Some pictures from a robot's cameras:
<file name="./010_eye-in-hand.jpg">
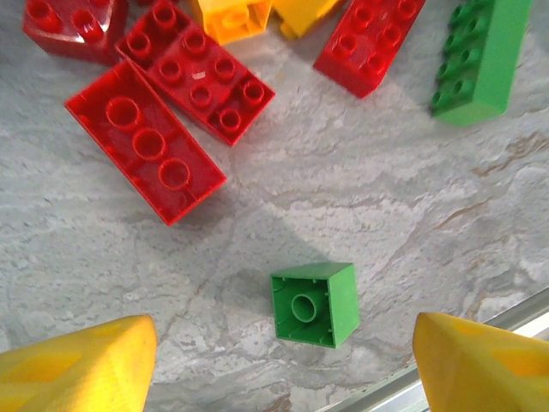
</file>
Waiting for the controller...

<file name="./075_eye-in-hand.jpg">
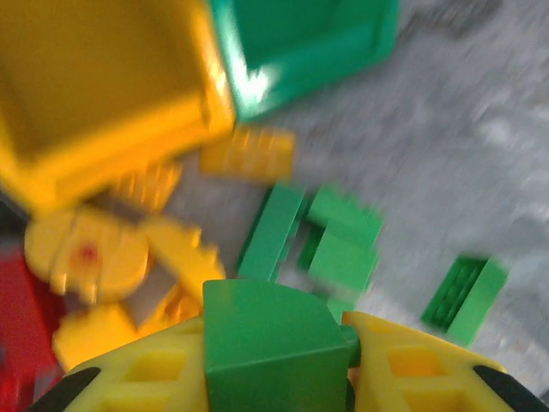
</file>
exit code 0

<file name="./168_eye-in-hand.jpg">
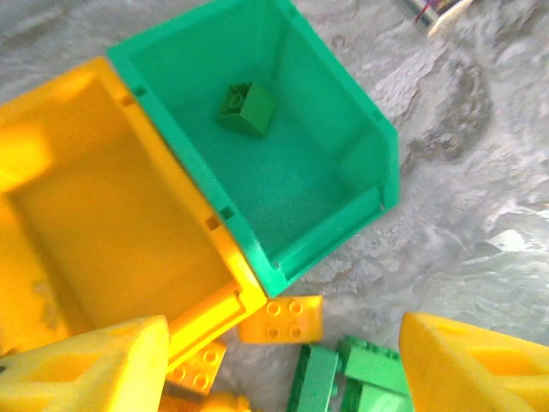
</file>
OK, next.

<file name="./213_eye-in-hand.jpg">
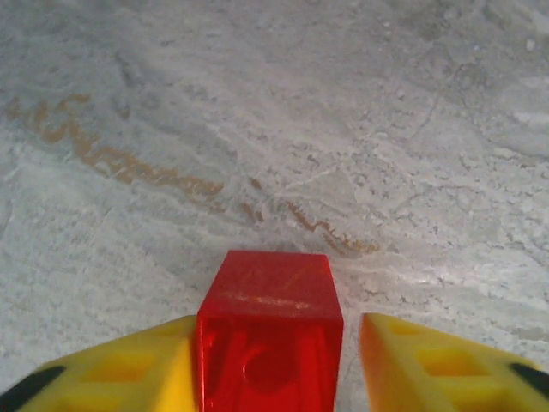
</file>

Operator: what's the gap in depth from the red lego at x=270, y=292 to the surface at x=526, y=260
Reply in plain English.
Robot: My estimate is 27 millimetres.
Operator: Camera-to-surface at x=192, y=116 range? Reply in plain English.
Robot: Maybe 103 millimetres.
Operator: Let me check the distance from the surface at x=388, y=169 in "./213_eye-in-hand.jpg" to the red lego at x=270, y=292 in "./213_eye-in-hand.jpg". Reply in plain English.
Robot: Close to 53 millimetres.
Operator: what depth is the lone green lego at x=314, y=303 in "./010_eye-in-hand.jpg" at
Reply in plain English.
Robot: Estimated at 151 millimetres.
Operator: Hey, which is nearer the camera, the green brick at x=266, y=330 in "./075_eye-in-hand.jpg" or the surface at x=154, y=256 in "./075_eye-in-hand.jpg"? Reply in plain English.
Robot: I'd say the green brick at x=266, y=330 in "./075_eye-in-hand.jpg".
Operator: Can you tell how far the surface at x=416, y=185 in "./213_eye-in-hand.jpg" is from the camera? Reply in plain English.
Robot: About 106 millimetres.
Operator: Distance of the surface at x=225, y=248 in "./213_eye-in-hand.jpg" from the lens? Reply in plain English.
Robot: It's 114 millimetres away.
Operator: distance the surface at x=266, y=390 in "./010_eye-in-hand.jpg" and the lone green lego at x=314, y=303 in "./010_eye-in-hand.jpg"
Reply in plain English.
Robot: Looks like 59 millimetres.
